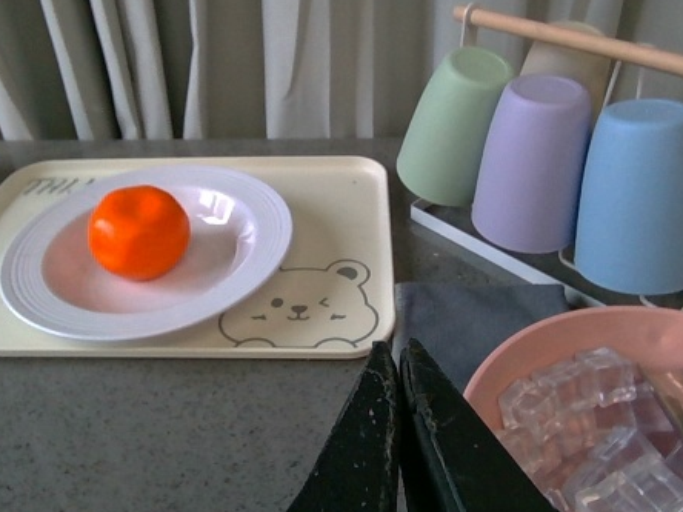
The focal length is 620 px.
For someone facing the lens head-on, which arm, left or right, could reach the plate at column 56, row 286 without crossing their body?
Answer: Right
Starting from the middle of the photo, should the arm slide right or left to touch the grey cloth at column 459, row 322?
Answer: Right
